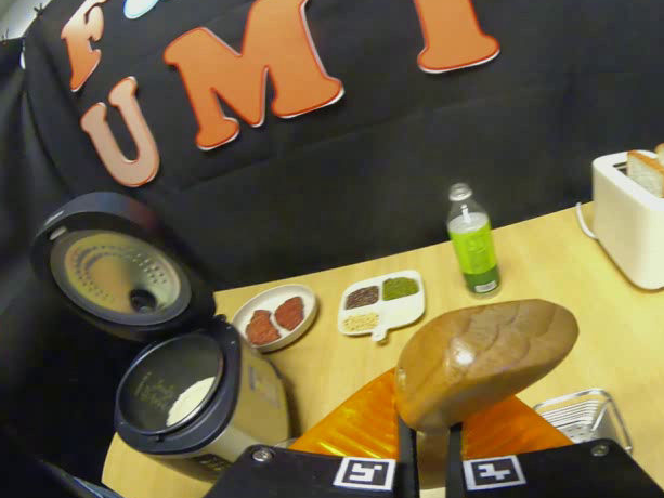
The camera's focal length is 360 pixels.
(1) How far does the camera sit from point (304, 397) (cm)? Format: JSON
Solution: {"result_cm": 47.4}
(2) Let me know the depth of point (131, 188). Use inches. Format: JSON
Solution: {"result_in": 32.7}
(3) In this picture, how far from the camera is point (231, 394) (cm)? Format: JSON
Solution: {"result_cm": 32.7}
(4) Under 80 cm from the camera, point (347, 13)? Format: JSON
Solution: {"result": true}
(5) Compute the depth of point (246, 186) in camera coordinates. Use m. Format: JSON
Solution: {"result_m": 0.758}
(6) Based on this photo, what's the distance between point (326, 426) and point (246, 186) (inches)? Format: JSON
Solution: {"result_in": 28.3}
